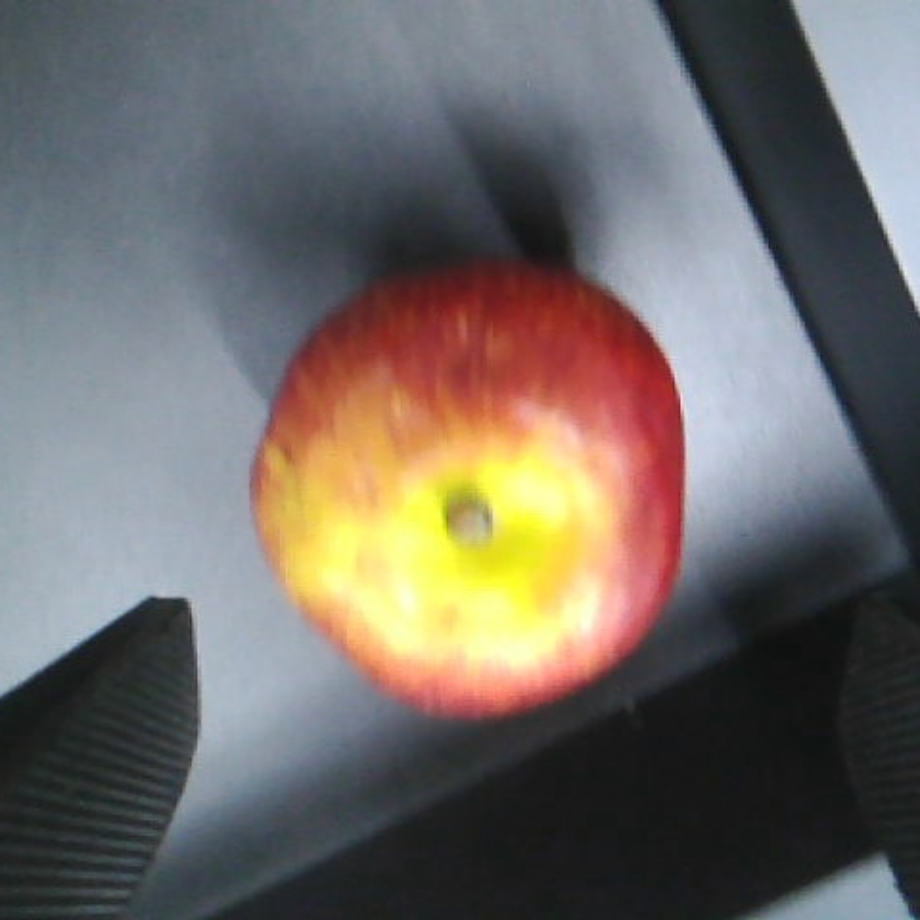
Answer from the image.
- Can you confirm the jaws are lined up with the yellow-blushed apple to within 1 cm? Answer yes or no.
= No.
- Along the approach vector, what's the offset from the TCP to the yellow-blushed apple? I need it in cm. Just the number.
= 1.9
